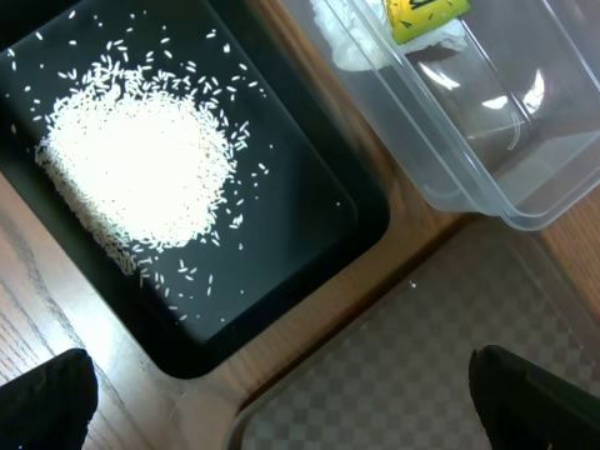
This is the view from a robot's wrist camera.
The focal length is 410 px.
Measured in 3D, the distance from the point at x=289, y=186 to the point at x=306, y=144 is 35 mm.
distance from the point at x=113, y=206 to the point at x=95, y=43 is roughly 117 mm
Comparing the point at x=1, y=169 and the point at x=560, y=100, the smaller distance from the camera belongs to the point at x=1, y=169.
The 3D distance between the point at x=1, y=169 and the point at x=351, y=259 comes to 244 mm.
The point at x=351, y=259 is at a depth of 298 mm.
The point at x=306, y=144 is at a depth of 308 mm.
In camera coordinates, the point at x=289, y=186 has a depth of 306 mm.
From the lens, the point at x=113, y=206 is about 281 mm away.
